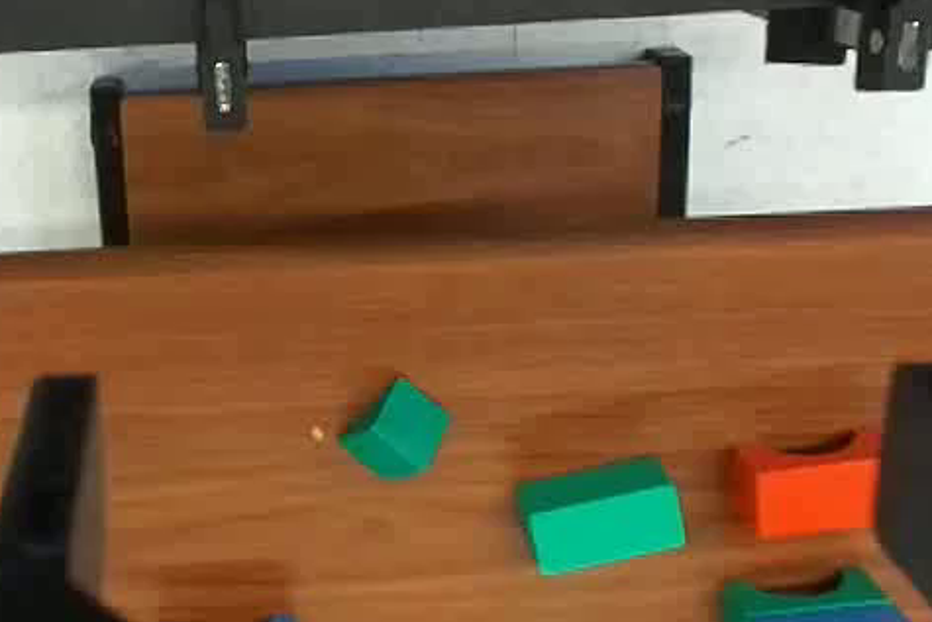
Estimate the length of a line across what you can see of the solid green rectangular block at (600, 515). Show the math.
Actual span ≈ 6.2 cm
Endpoints: (527, 532), (678, 499)
Span in the image = √((678 − 527)² + (532 − 499)²) = 155 px
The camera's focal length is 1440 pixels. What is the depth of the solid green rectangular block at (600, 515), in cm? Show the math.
Distance = focal length × actual span / span in the image = 1440 × 6.2 / 155 = 57.6 cm
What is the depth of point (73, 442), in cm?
13.6
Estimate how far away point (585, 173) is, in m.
1.213
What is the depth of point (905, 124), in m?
1.345
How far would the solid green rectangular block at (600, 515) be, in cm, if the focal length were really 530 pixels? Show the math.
Distance = focal length × actual span / span in the image = 530 × 6.2 / 155 = 21.2 cm
